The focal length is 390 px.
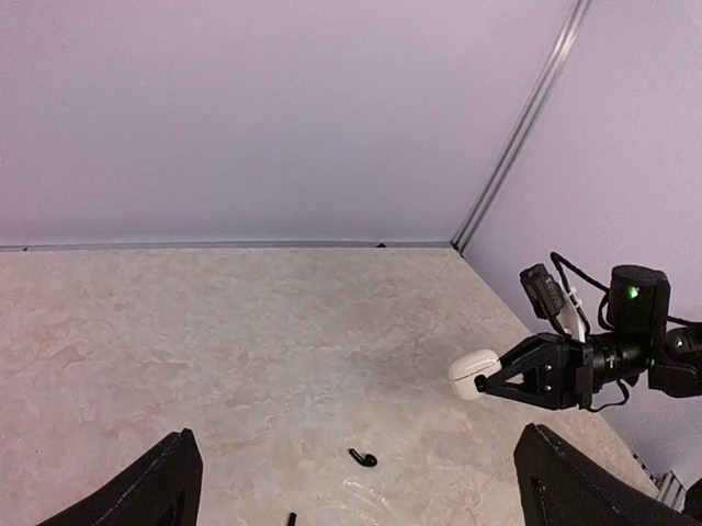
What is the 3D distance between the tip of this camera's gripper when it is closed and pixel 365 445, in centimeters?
34.6

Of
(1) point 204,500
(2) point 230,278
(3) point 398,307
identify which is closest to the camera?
(1) point 204,500

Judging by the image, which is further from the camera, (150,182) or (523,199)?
(523,199)

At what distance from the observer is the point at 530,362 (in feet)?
1.09

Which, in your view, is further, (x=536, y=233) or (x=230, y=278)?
(x=536, y=233)

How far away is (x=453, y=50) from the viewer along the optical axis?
1.943ft

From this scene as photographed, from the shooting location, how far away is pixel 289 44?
0.47 m

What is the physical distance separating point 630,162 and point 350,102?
1.781 feet

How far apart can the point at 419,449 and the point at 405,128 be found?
0.52m

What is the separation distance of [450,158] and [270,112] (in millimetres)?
399

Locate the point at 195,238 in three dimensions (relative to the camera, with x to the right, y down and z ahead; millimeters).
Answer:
(-259, -42, 607)

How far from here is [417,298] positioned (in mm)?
675

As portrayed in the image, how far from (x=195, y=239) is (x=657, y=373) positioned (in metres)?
0.68

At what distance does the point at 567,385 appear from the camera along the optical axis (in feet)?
1.05

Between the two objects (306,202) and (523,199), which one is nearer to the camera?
(306,202)

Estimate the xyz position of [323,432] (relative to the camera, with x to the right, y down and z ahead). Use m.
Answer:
(-0.032, 0.186, 0.400)

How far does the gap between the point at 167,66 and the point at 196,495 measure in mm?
493

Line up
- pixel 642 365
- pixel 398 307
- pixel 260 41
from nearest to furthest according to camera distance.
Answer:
pixel 642 365, pixel 260 41, pixel 398 307

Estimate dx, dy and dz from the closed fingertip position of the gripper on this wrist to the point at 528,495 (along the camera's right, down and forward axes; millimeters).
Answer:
(46, 12, -11)

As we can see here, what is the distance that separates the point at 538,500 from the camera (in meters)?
0.08

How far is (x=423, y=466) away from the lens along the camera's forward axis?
0.40m

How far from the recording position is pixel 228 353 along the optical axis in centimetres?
44.0

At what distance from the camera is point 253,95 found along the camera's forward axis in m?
0.50

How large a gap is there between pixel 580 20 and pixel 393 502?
3.097ft

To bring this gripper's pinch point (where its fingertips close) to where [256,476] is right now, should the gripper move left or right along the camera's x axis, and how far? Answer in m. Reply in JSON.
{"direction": "left", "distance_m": 0.095}

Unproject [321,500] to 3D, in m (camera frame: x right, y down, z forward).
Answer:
(-0.030, 0.233, 0.333)

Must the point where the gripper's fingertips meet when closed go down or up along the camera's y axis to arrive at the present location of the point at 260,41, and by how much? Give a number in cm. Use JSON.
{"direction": "up", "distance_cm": 34.9}
